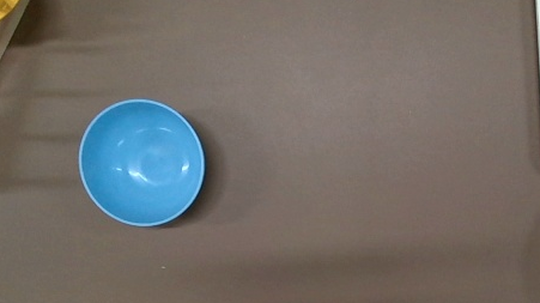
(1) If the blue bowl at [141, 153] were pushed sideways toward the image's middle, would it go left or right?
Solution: right
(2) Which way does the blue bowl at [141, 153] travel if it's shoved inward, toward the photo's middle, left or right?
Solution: right
